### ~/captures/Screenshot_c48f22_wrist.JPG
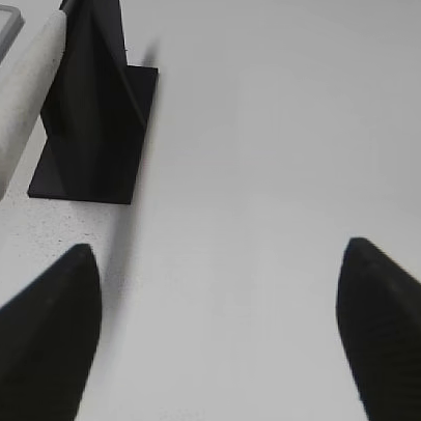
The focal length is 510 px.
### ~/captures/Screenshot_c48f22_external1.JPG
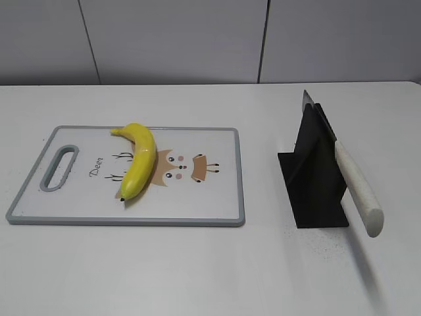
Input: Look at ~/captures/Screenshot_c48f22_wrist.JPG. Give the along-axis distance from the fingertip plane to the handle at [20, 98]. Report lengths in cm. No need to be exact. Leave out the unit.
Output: 15
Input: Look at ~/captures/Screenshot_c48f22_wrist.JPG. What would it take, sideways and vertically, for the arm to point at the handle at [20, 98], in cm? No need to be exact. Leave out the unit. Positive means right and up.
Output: -10, 0
